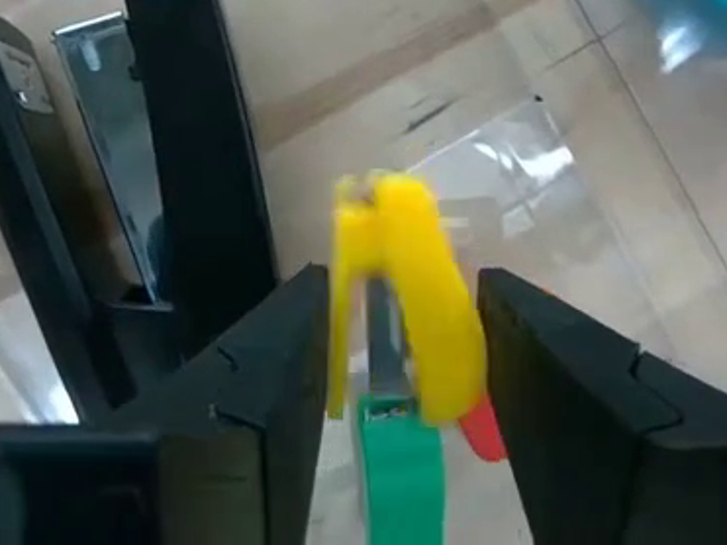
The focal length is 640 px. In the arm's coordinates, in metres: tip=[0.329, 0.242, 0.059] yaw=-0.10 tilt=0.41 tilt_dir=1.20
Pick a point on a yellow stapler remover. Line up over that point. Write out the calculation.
Yellow stapler remover: at (406, 295)
Going straight down, the gripper lands at: (406, 308)
Gap right in the picture ≈ -0.003 m
Gap up in the picture ≈ 0.004 m
Picture right, in the arm's axes = (cos(yaw), sin(yaw)) = (cos(-0.10), sin(-0.10)) = (0.995, -0.100)
Picture up, in the arm's axes = (-sin(yaw), cos(yaw)) = (0.100, 0.995)
Move = gap right × picture right + gap up × picture up = -0.003 × (0.995, -0.100) + 0.004 × (0.100, 0.995) = (-0.003, 0.004) m
Goal = tip + move = (0.329, 0.242) + (-0.003, 0.004) = (0.326, 0.246) m
Length of the move = √((-0.003)² + 0.004²) = 0.005 m
Already lined up (within 0.02 m)? 0.005 < 0.02, so yes
